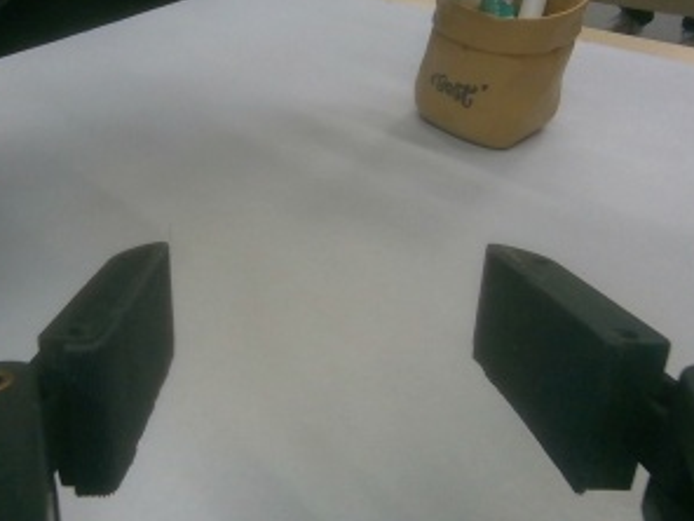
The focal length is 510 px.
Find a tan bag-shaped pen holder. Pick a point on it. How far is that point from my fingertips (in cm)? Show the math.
Where the fingertips would meet: pixel (318, 281), depth ≈ 11.2 cm
Tan bag-shaped pen holder: pixel (495, 62), depth ≈ 27.2 cm
Ahead = object depth - fingertip depth = 27.2 - 11.2 = 16.0 cm
Right of the fingertips ≈ 10.9 cm
Down from the fingertips ≈ -10.6 cm
Distance = √(ahead² + right² + down²) = √(16.0² + 10.9² + (-10.6)²) = 22.1 cm
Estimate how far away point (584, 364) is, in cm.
7.2
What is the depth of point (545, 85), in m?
0.281
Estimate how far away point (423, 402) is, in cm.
18.6
